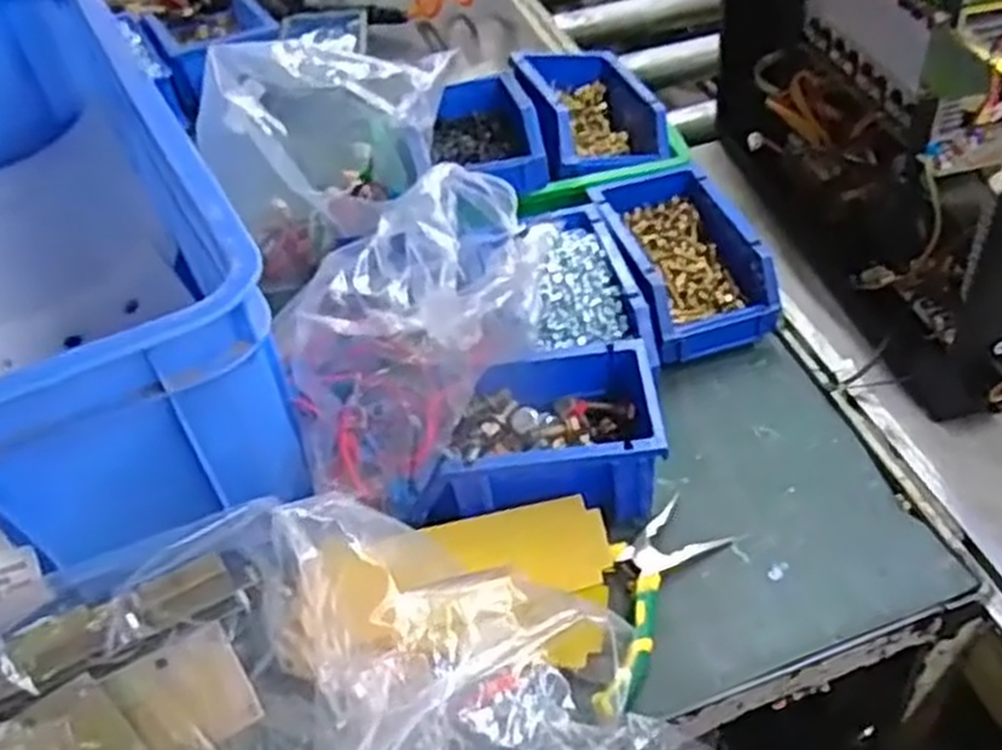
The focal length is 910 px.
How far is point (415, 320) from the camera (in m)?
0.528
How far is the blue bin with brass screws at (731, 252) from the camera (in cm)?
73.9
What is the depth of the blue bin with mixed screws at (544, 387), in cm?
60.4
